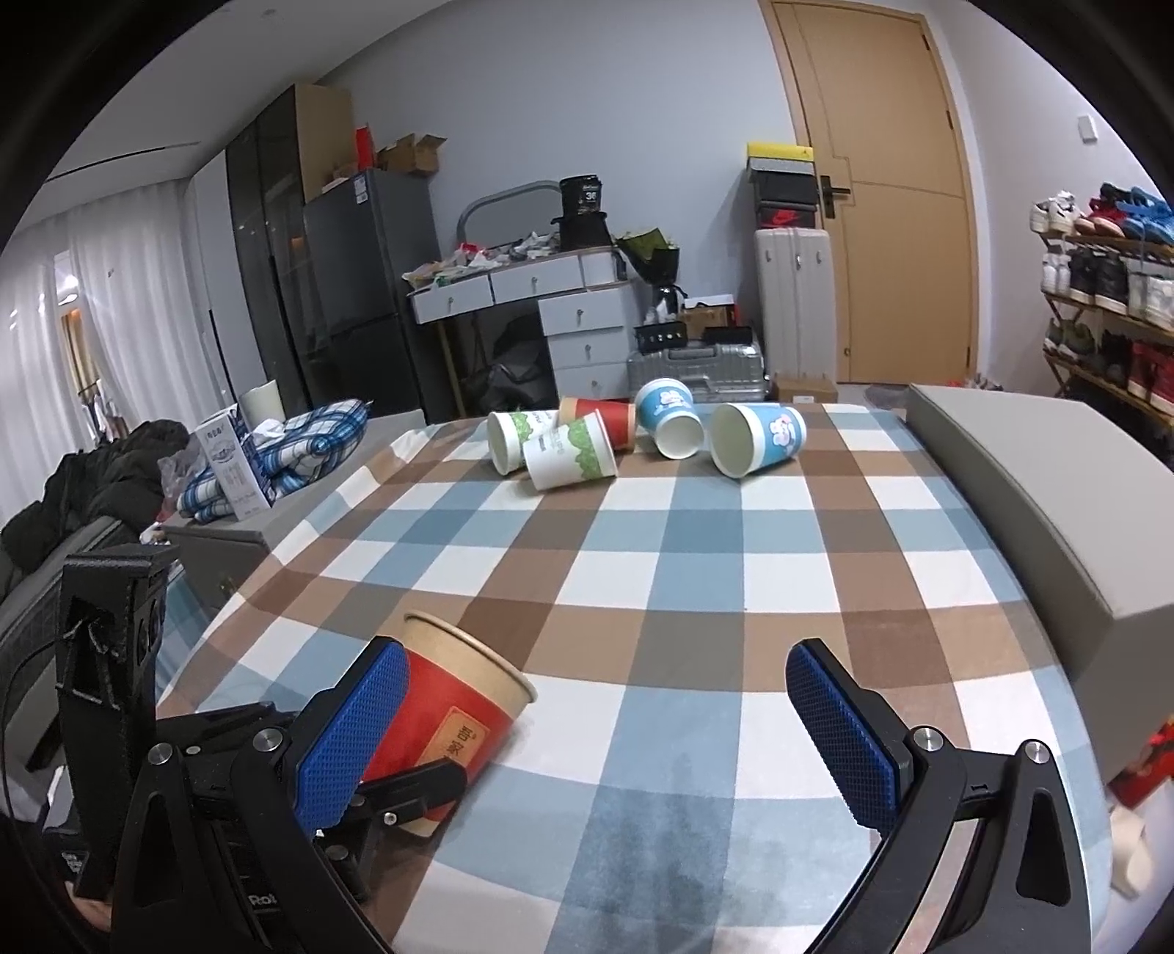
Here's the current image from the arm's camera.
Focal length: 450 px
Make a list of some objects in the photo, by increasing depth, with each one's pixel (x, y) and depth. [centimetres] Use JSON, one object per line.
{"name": "white box", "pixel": [219, 439], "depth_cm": 36.6}
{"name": "blue paper cup", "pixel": [745, 439], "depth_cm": 38.8}
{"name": "white green paper cup", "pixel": [580, 450], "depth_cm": 42.0}
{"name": "blue plaid blanket", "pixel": [313, 443], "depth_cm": 44.5}
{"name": "blue paper cup", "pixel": [665, 406], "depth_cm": 46.4}
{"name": "white green paper cup", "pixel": [508, 432], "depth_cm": 46.7}
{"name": "gray suitcase", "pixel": [796, 271], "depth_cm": 134.4}
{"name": "gray suitcase", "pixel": [720, 373], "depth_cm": 140.8}
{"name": "cardboard box", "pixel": [804, 390], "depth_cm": 144.9}
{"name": "cardboard box", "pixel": [696, 320], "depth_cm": 147.1}
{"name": "black refrigerator", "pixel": [373, 228], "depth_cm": 157.1}
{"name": "cardboard box", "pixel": [408, 155], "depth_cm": 161.5}

